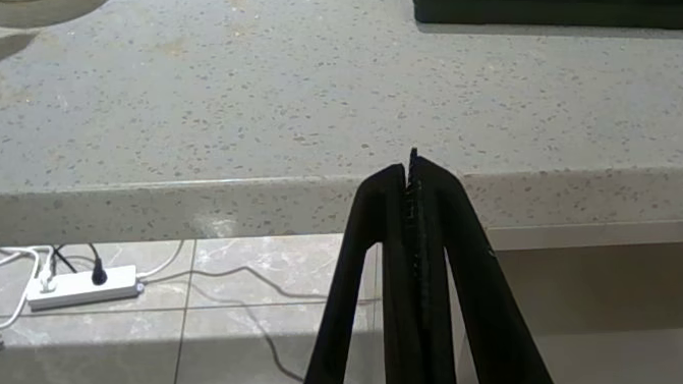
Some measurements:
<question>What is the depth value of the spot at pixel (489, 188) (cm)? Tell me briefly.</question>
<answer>The range from the camera to the spot at pixel (489, 188) is 32.5 cm.</answer>
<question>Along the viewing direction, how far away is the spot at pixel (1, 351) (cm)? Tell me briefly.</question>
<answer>The spot at pixel (1, 351) is at a depth of 125.7 cm.</answer>
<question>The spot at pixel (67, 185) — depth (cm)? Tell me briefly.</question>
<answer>Looking through the camera, the spot at pixel (67, 185) is about 31.6 cm away.</answer>
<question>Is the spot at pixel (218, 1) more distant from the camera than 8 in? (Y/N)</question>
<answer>Y.</answer>
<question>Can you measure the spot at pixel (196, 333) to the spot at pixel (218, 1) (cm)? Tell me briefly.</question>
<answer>Between the spot at pixel (196, 333) and the spot at pixel (218, 1), the distance is 94.4 cm.</answer>
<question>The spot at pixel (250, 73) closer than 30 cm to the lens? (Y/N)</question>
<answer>N.</answer>
